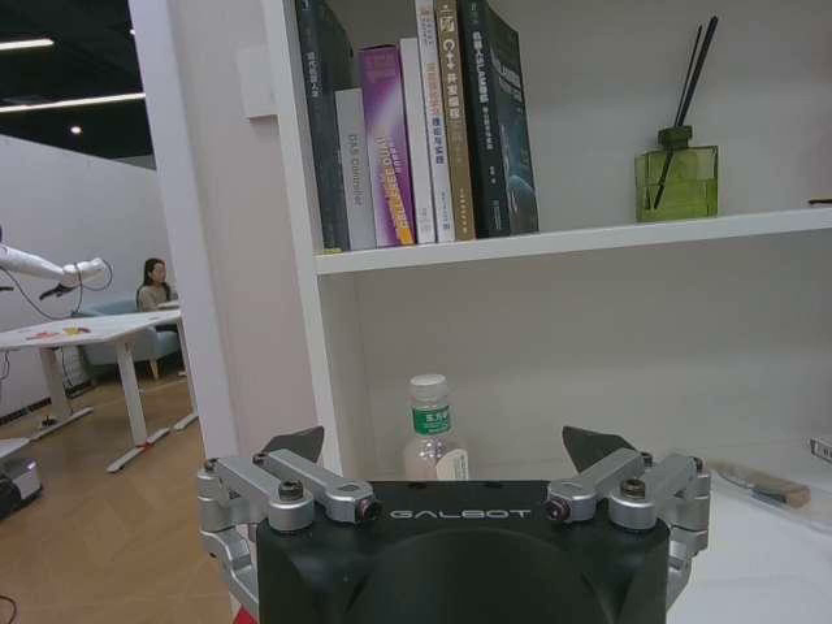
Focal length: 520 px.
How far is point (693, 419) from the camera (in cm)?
74.9
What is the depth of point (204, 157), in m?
0.708
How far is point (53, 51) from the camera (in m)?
3.959
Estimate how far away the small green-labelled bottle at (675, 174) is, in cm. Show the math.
Actual size ~ 9.7 cm
Opposite edges: (636, 174), (716, 174)
Size in pixels = 716 - 636 = 80 px
Distance from the camera = focal length * actual size / size in pixels = 520 * 9.7 / 80 = 63.0 cm
